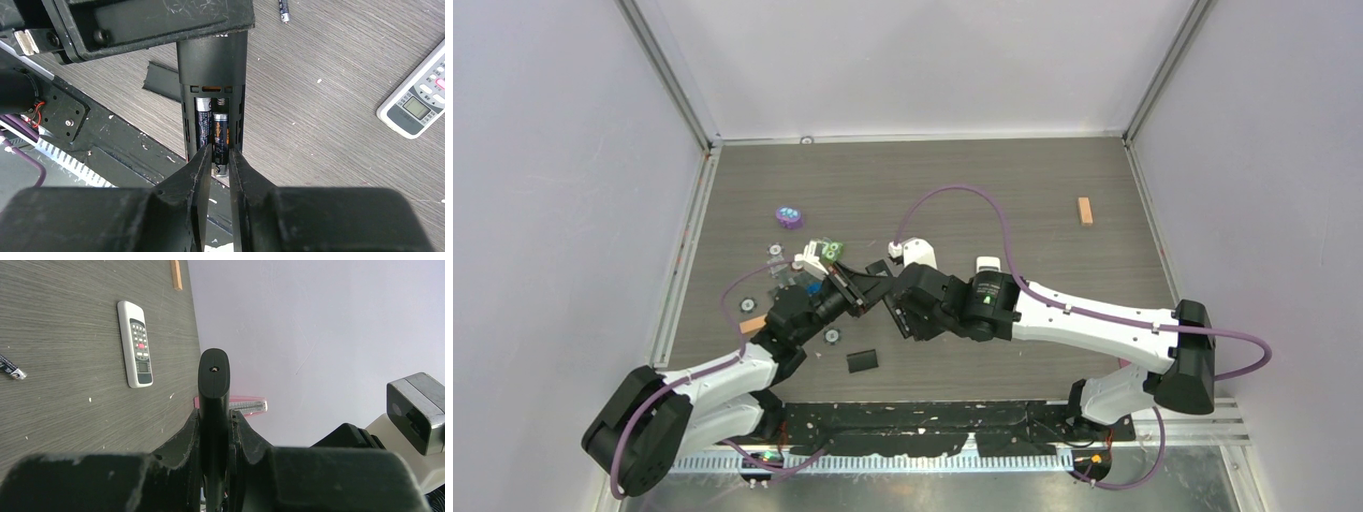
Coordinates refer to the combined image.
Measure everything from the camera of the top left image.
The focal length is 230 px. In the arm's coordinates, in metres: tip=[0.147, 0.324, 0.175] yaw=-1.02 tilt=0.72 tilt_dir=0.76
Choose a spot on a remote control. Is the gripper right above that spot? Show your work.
Remote control: pixel (420, 99)
Where the gripper would land: (219, 151)
Gap right in the picture ~ 0.203 m
Gap up in the picture ~ 0.029 m
Picture right, in the arm's axes = (cos(yaw), sin(yaw)) = (cos(-1.02), sin(-1.02)) = (0.523, -0.852)
Picture up, in the arm's axes = (-sin(yaw), cos(yaw)) = (0.852, 0.523)
Move = gap right * picture right + gap up * picture up = 0.203 * (0.523, -0.852) + 0.029 * (0.852, 0.523) = (0.131, -0.158) m
Target = tip + move = (0.147, 0.324) + (0.131, -0.158) = (0.278, 0.166) m
Distance to move = sqrt(0.131**2 + (-0.158)**2) = 0.205 m
Lined up (within 0.02 m)? 0.205 >= 0.02, so no
